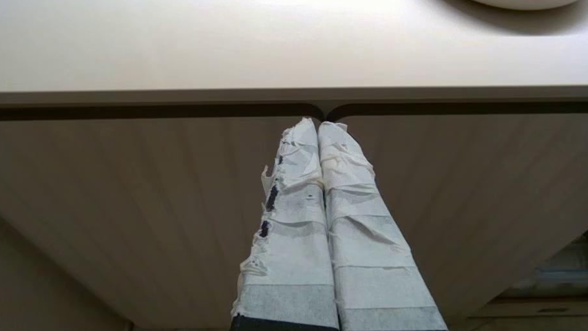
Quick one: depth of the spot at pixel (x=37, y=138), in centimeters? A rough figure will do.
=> 41
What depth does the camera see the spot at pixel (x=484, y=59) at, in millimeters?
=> 394
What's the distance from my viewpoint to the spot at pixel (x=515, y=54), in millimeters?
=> 400
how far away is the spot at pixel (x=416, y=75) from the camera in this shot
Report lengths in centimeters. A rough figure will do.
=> 38
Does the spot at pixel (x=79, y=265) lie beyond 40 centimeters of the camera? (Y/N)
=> Y
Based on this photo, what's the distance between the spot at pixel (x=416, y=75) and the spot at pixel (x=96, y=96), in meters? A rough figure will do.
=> 0.28
